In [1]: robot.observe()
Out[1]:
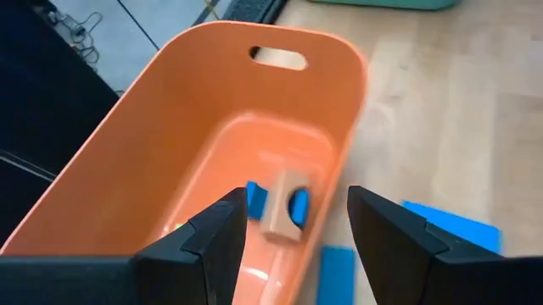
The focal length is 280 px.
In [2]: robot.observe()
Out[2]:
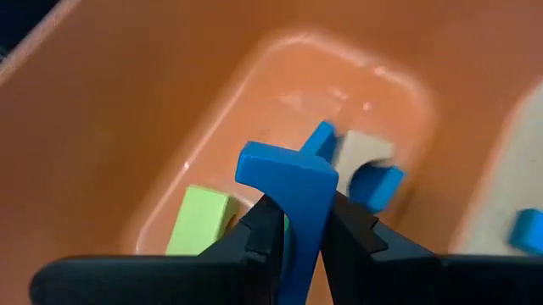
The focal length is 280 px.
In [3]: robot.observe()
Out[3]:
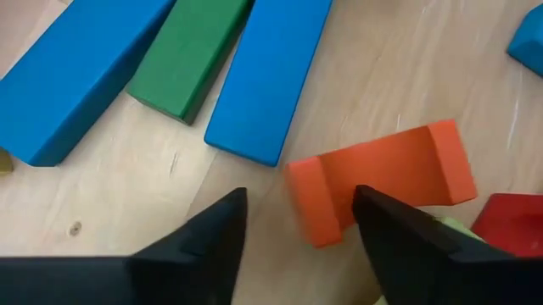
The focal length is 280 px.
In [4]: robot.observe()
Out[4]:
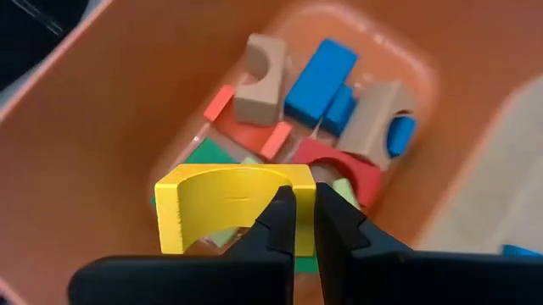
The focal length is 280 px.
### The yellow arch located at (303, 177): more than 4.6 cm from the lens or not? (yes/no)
yes

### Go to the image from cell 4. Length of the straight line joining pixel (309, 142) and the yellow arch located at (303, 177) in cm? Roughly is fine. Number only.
9

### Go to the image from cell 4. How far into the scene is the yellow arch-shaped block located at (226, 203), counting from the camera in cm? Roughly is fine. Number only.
12

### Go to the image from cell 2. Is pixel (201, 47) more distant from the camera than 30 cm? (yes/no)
no

